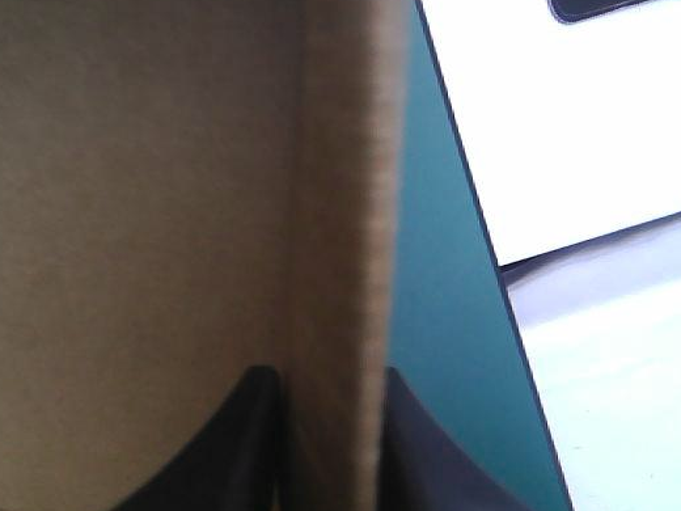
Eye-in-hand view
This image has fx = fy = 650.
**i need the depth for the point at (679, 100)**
27.5 cm

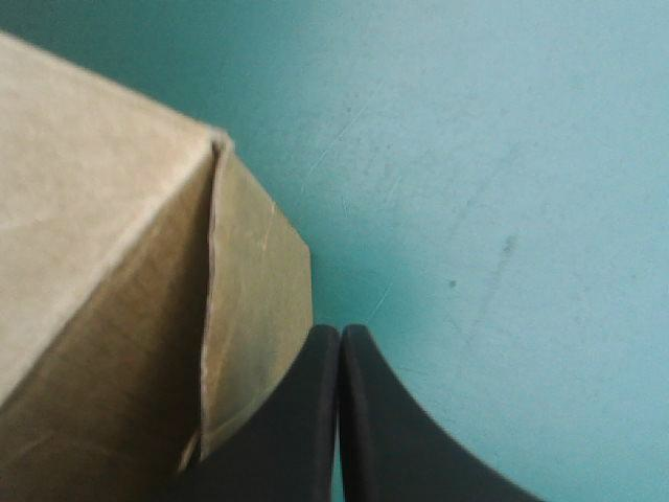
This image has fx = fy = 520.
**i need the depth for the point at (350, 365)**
9.9 cm

